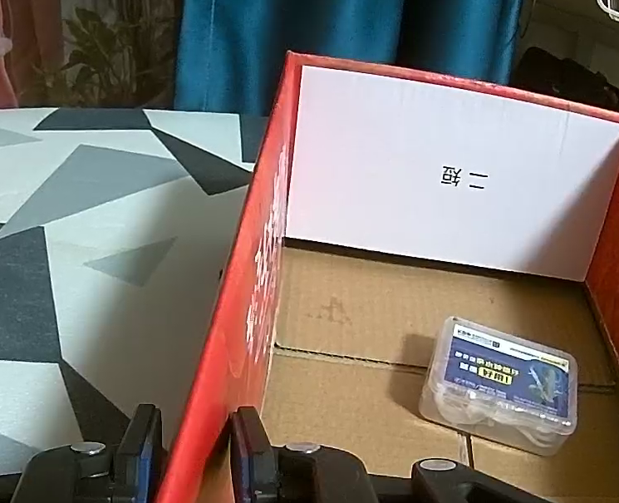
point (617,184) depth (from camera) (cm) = 36.7
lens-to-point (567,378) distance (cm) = 29.4
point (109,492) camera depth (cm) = 9.4
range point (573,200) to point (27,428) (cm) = 34.5
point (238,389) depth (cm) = 17.1
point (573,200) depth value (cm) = 37.7
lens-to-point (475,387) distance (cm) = 28.1
